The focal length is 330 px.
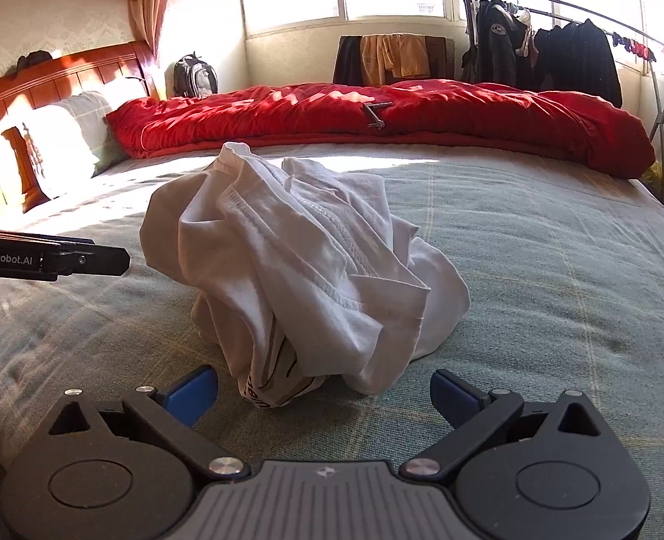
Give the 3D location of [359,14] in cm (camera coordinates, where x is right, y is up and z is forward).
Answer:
(21.3, 189.2, 191.9)

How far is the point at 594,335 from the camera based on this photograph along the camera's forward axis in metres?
0.213

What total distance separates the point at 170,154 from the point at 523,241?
40.60 inches

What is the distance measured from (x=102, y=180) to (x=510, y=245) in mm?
1095

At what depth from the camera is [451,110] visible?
679 millimetres

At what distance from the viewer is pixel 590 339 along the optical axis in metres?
0.210

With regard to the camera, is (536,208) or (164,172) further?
(164,172)

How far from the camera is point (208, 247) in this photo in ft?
0.520

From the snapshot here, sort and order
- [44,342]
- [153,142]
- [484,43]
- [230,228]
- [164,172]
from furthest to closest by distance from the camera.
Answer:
[484,43] > [153,142] > [164,172] > [44,342] > [230,228]

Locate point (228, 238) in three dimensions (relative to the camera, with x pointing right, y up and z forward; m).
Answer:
(-0.051, 0.016, 0.157)

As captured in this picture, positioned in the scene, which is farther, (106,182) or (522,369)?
(106,182)

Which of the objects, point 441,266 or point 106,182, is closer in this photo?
point 441,266

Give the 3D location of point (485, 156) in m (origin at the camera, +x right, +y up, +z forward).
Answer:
(0.326, 0.245, 0.627)

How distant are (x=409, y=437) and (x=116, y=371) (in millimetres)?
226

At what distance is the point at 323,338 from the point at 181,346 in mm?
147

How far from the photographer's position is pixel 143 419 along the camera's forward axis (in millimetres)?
64

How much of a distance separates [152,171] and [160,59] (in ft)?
3.681

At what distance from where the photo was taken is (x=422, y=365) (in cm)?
21.5

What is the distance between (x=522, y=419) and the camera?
7.1cm

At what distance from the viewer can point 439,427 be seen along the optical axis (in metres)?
0.174

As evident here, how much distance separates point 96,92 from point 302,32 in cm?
170.4

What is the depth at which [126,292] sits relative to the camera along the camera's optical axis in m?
0.312

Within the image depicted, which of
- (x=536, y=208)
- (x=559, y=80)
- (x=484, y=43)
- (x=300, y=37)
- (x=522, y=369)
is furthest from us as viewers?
(x=300, y=37)
